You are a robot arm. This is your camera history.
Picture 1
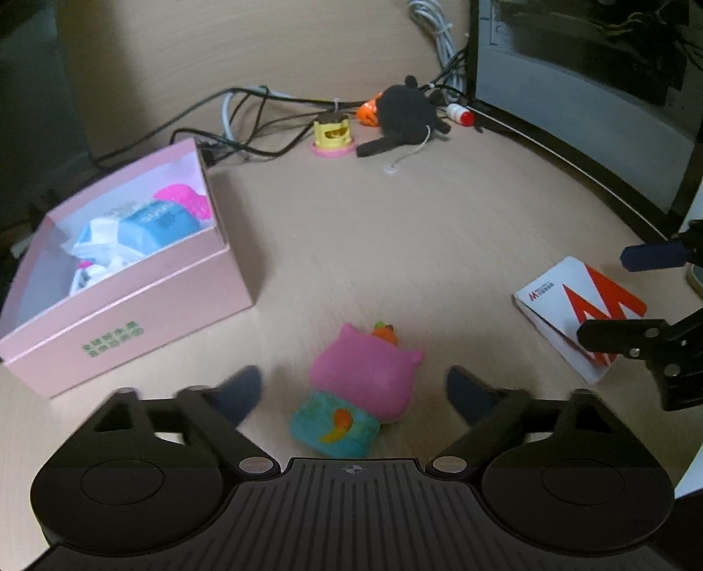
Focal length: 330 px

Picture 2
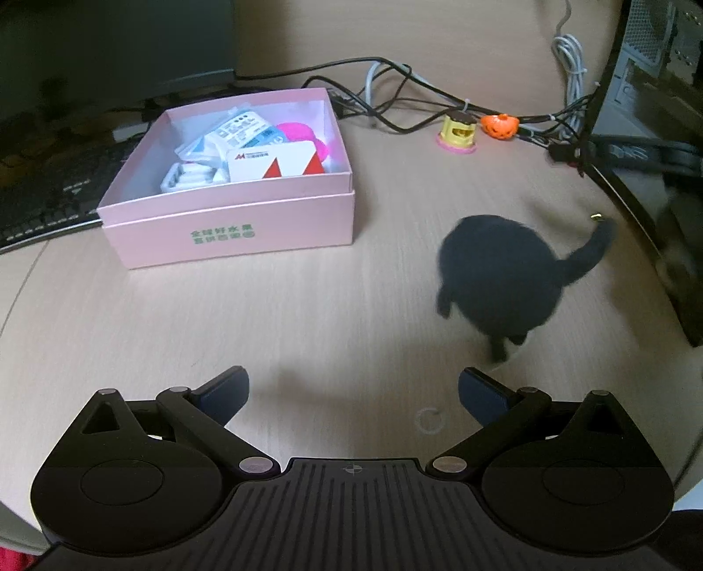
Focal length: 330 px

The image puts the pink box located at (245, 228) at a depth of 0.22 m.
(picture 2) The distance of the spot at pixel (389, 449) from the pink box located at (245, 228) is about 0.17 m.
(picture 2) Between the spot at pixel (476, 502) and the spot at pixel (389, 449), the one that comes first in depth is the spot at pixel (476, 502).
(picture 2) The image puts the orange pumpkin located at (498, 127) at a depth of 0.39 m.
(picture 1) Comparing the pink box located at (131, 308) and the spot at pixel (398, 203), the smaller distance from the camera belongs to the pink box located at (131, 308).
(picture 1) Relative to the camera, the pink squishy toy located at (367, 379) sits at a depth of 0.13 m.
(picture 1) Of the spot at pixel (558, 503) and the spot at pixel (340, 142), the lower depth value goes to the spot at pixel (558, 503).
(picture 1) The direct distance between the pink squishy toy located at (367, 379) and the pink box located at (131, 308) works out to 0.14 m.
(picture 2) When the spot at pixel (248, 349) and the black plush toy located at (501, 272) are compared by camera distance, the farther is the black plush toy located at (501, 272).
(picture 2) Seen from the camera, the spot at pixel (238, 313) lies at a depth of 0.21 m.
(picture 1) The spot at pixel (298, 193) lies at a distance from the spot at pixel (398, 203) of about 0.10 m.
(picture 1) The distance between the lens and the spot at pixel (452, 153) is 0.34 m.
